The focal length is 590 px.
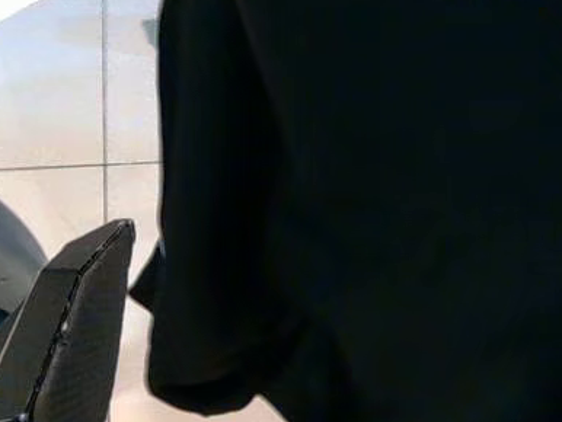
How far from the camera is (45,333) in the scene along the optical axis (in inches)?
3.15

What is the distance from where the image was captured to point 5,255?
528 millimetres

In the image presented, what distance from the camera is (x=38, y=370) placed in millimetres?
75

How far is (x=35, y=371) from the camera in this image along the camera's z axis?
2.95 inches
